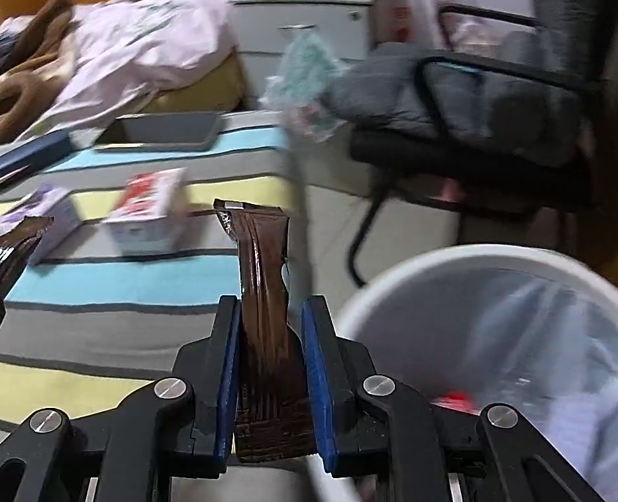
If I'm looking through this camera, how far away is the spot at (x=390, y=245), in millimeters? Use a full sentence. From where the picture was taken, the spot at (x=390, y=245) is about 1023 mm away.
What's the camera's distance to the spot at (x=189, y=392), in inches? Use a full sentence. From the lens, the spot at (x=189, y=392) is about 3.0 in away.
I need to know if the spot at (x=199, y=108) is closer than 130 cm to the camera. Yep
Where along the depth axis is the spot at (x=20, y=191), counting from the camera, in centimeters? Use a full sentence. From where the picture was taken, the spot at (x=20, y=191) is about 38.2 cm away.
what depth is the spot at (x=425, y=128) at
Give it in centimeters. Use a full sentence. Measured from the camera, the spot at (x=425, y=128) is 58.9 cm away.
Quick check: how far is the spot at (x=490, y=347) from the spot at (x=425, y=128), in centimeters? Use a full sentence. From the spot at (x=490, y=347) to the spot at (x=425, y=128) it is 39.1 cm.
